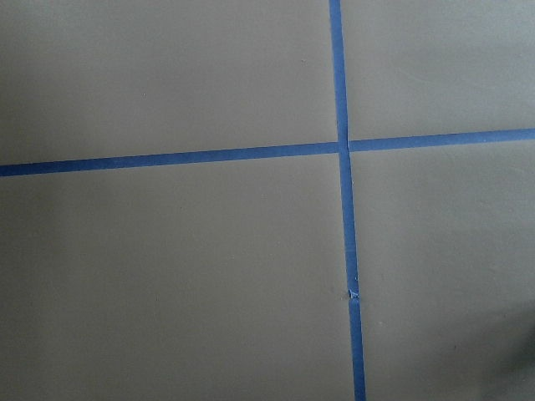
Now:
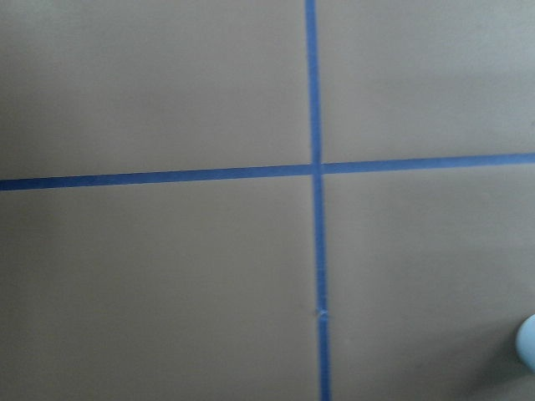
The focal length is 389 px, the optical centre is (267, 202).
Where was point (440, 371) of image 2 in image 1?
[476, 352]
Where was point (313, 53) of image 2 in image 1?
[337, 25]
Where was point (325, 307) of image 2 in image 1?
[356, 290]
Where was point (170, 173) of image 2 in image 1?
[191, 154]
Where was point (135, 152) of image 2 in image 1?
[153, 133]
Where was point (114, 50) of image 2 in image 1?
[128, 26]
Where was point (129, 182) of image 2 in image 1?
[147, 165]
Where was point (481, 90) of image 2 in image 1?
[513, 60]
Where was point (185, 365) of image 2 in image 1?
[212, 353]
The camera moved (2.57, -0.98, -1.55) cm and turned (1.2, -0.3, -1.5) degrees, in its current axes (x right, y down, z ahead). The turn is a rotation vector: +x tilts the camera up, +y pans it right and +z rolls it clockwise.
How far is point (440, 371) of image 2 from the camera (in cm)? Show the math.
Same point in image 1: (476, 352)
Lens distortion: small
Corrected for the turn = (476, 352) rotated by (-1.2, 0.3, 1.5) degrees = (476, 367)
Disparity in x = 476 - 440 = 36 px
Pixels from centre = 476 - 267 = 209 px
Depth = (focal length * move right - pixels from centre * move ahead) / disparity = (389 * 2.57 - 209 * (-1.55)) / 36 = (999.73 - (-323.95)) / 36 = 1323.68 / 36 = 36.8 cm
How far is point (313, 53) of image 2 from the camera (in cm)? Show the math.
Same point in image 1: (337, 25)
Lens distortion: small
Corrected for the turn = (337, 25) rotated by (-1.2, 0.3, 1.5) degrees = (343, 36)
Disparity in x = 343 - 313 = 30 px
Pixels from centre = 343 - 267 = 76 px
Depth = (focal length * move right - pixels from centre * move ahead) / disparity = (389 * 2.57 - 76 * (-1.55)) / 30 = (999.73 - (-117.8)) / 30 = 1117.53 / 30 = 37.3 cm
